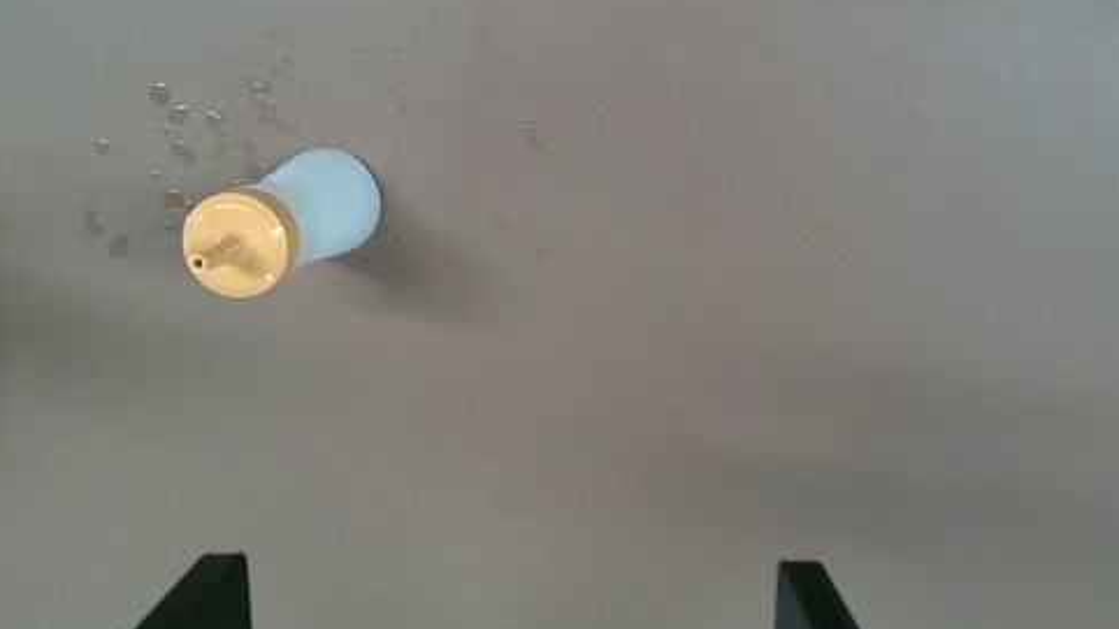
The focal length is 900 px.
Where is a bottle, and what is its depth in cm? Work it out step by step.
Pixel: (312, 212)
Edge pixels: (261, 182), (299, 262)
Span in the image = √((299 − 261)² + (262 − 182)²) = 89 px
Physical span ≈ 4.7 cm
Distance = focal length × physical span / span in the image = 900 × 4.7 / 89 = 47.5 cm
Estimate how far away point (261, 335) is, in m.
0.62
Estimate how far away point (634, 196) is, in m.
0.59
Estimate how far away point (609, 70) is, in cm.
57.8
